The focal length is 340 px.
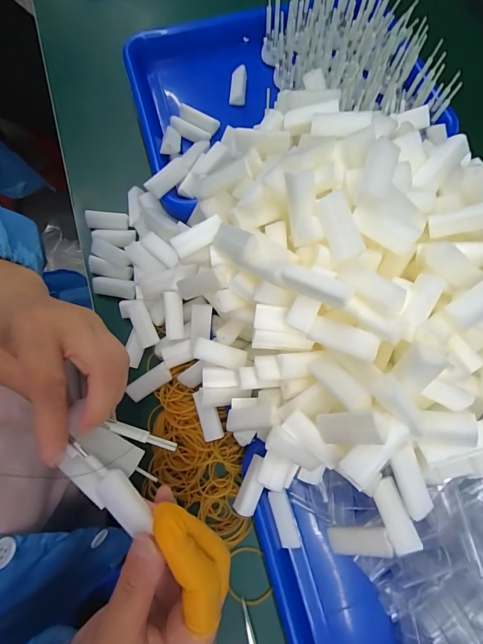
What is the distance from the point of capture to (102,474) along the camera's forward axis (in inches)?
8.04

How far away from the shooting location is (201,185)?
0.292 m

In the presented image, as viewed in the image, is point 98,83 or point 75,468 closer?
point 75,468

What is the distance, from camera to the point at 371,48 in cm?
38.8

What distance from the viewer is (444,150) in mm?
258

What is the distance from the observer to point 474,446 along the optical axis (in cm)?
22.0

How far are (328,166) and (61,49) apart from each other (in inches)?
24.91

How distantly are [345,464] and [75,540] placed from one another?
0.904ft

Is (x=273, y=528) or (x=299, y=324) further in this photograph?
(x=273, y=528)

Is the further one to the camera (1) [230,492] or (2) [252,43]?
(2) [252,43]

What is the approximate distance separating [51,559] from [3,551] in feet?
0.240

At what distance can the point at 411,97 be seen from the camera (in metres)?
0.384

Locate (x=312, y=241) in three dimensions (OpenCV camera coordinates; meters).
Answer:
(0.050, -0.057, 0.240)

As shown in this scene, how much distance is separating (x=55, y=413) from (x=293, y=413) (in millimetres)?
152

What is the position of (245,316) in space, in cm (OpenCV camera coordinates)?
(0.4, -0.5, 27.8)

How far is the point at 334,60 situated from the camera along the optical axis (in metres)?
0.424

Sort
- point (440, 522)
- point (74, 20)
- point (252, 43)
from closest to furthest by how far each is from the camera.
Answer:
point (440, 522) < point (252, 43) < point (74, 20)

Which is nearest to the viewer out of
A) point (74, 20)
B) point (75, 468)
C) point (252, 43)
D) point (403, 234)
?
point (75, 468)

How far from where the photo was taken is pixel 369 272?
22.9 centimetres

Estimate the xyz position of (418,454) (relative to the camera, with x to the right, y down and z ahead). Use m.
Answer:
(0.126, 0.095, 0.243)

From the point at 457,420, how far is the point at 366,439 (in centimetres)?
6.6

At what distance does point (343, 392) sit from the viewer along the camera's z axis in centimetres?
22.0

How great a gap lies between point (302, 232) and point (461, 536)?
26.7cm
